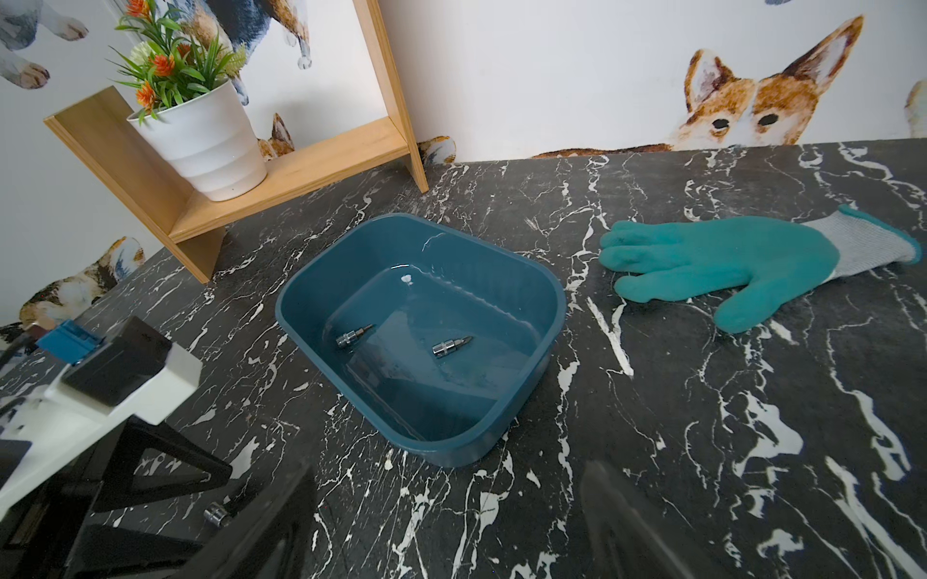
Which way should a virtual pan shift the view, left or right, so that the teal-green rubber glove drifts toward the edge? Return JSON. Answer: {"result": "left"}
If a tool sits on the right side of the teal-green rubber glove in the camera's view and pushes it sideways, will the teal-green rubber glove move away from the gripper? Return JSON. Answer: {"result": "no"}
